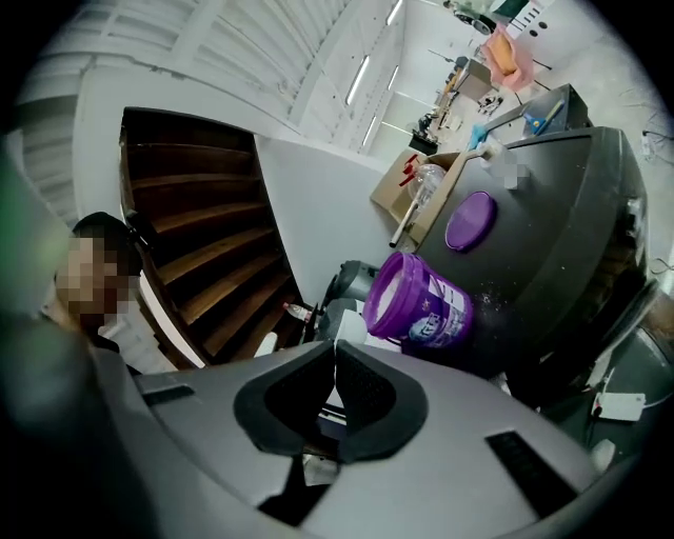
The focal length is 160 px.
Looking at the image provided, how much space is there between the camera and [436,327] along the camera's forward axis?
0.221 m

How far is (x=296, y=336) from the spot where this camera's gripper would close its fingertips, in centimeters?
199.1

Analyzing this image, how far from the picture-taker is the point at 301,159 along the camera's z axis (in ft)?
4.536

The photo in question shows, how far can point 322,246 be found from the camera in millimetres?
1676

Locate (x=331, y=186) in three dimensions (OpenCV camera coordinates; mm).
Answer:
(-60, -749, 1441)

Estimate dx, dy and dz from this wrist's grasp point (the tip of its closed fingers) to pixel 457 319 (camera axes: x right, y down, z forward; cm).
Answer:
(20.7, 3.8, 11.5)

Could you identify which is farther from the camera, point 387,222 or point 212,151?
point 387,222

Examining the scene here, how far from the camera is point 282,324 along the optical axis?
176.2cm

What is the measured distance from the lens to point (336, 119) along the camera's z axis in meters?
2.721

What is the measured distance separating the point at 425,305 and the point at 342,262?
1.499 metres

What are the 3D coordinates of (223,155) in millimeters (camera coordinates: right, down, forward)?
(-958, -925, 1017)

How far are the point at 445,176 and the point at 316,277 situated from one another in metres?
1.544

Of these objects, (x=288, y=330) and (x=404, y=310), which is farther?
(x=288, y=330)

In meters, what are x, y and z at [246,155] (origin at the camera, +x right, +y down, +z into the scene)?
(-0.884, -1.072, 1.255)

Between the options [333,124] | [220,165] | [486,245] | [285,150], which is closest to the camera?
[486,245]

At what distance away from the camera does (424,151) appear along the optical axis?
408.5 cm

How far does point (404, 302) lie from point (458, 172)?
57.6cm

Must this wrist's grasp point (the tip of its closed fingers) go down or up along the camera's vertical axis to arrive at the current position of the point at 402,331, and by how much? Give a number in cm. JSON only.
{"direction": "down", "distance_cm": 5.1}

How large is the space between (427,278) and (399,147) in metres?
6.026

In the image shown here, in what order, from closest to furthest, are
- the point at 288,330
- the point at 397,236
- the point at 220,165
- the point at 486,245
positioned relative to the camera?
the point at 486,245
the point at 397,236
the point at 220,165
the point at 288,330

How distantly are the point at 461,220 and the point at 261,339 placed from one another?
5.281 feet

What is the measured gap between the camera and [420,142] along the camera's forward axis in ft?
13.172

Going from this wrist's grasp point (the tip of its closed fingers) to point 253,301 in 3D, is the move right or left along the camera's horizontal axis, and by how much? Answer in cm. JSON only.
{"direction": "left", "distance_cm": 75.2}

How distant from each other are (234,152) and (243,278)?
44.56 inches

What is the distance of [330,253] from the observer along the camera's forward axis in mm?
1691

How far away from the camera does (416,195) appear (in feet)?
2.706

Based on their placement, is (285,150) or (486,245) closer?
(486,245)
